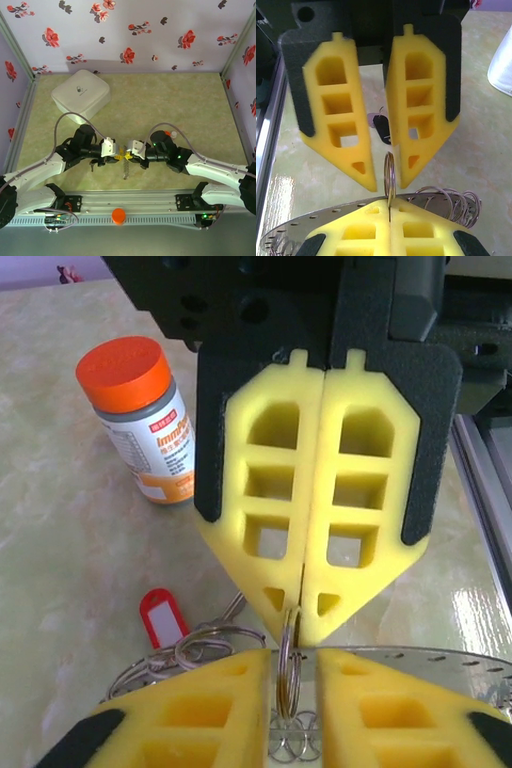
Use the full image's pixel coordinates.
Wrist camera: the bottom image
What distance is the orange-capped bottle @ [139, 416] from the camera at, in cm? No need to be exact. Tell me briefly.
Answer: The orange-capped bottle @ [139, 416] is at a depth of 25 cm.
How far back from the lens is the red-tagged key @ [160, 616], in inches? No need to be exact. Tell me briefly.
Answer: The z-distance from the camera to the red-tagged key @ [160, 616] is 10 in.
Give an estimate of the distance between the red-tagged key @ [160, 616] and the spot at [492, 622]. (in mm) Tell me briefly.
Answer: The distance separating the red-tagged key @ [160, 616] and the spot at [492, 622] is roughly 195 mm.
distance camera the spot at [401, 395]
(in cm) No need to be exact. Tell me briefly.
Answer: The z-distance from the camera to the spot at [401, 395] is 8 cm.
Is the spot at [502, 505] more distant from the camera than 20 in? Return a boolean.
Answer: False
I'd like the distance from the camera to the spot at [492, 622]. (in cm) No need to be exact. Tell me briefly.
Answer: Looking through the camera, the spot at [492, 622] is about 22 cm away.
